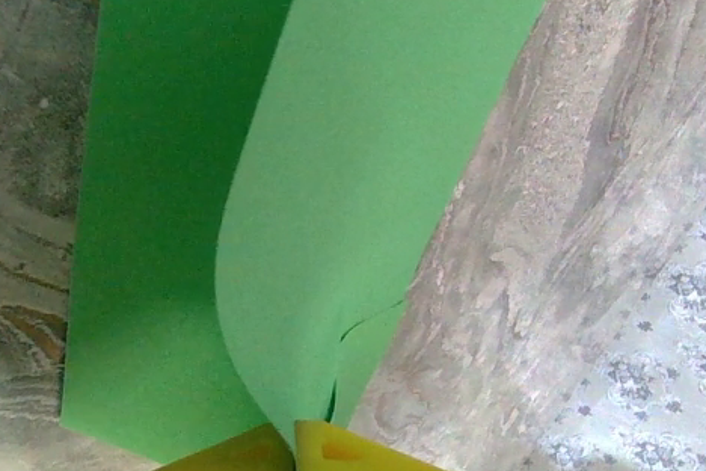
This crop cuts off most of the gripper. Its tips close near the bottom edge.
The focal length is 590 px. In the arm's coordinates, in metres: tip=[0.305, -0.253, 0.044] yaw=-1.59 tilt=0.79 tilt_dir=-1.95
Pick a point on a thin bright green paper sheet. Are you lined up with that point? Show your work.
Thin bright green paper sheet: pixel (355, 116)
Spot straight below the gripper: (223, 387)
Error right in the image ≈ 0.033 m
Error up in the image ≈ 0.039 m
Image right, in the arm's axes = (cos(yaw), sin(yaw)) = (cos(-1.59), sin(-1.59)) = (-0.019, -1.000)
Image up, in the arm's axes = (-sin(yaw), cos(yaw)) = (1.000, -0.019)
Move = error right × image right + error up × image up = 0.033 × (-0.019, -1.000) + 0.039 × (1.000, -0.019) = (0.038, -0.034) m
New position = tip + move = (0.305, -0.253) + (0.038, -0.034) = (0.343, -0.287) m
Length of the move = √(0.038² + (-0.034)²) = 0.051 m
Lined up (within 0.02 m)? 0.051 ≥ 0.02, so no
